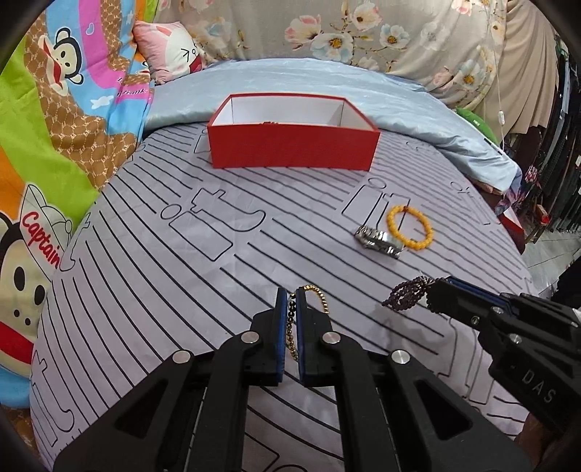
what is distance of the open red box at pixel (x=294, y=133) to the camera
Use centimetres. Estimated at 25.7 centimetres.
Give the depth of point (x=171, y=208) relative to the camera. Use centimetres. 23.1 centimetres, roughly.
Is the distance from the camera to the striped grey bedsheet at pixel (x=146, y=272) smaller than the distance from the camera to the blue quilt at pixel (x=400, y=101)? yes
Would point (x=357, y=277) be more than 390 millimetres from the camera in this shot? no
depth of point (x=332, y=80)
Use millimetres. It's roughly 665 millimetres from the lens.
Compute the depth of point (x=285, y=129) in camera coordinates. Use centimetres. 25.2 centimetres from the camera.
